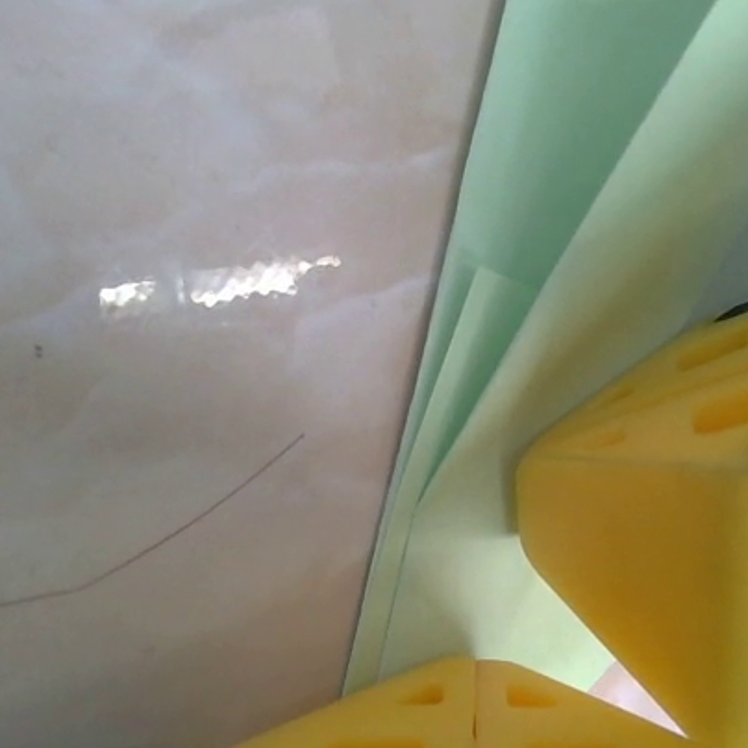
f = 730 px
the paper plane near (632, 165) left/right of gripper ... right
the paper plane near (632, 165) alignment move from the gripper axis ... right: 0.8 inches and up: 2.4 inches
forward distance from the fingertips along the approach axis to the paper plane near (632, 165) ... 1.3 inches
